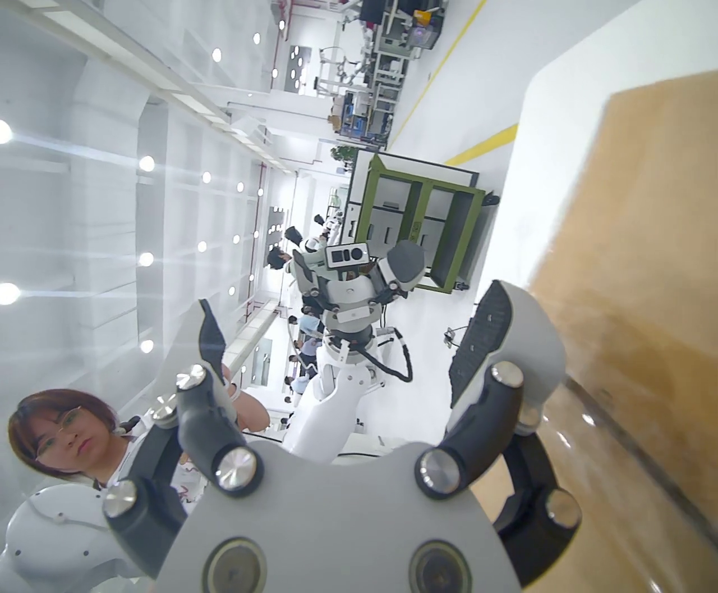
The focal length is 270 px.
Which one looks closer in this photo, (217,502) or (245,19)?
(217,502)

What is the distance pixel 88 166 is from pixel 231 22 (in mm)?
3334

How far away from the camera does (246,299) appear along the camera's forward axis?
6499mm

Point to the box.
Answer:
[645,270]

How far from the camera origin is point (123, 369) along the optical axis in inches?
157.21

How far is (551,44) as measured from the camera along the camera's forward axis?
3.774 ft

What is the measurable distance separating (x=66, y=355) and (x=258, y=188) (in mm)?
4794

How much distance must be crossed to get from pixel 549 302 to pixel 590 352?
0.03 meters

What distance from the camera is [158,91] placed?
11.298 feet

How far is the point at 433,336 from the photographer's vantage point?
2187mm

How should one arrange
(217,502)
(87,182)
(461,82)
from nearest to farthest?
(217,502)
(461,82)
(87,182)

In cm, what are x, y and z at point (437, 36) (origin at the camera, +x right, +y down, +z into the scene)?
(97.2, -282.2, 282.1)

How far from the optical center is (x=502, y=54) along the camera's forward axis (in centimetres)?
159.0

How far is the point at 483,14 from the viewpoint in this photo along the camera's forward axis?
6.199 feet

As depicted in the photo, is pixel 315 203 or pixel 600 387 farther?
pixel 315 203

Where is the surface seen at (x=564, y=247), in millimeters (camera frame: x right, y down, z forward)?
(100, -19, 121)

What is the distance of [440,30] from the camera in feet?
9.08

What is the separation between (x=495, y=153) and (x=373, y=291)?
1751 millimetres
